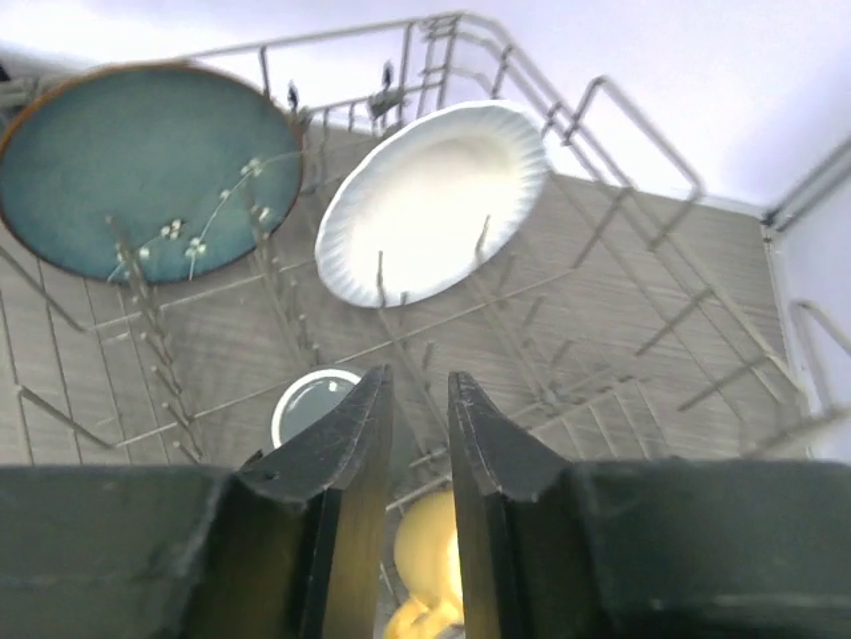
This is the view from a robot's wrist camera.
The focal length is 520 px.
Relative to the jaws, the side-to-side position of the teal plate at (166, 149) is 19.3 cm to the left.
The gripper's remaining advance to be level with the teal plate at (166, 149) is 26.1 cm.
